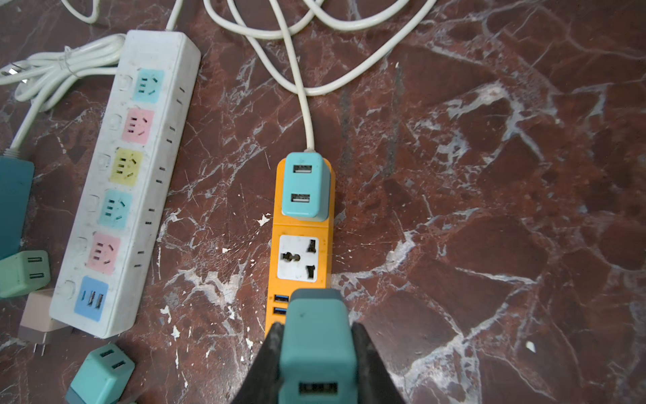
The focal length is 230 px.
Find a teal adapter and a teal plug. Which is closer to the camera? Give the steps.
Teal adapter: at (306, 184), depth ≈ 14.8 cm
Teal plug: at (317, 365), depth ≈ 7.0 cm
Compare the depths: 7.0 < 14.8
Closer: teal plug
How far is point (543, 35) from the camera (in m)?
0.20
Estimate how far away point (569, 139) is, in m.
0.19
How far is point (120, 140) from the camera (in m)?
0.24
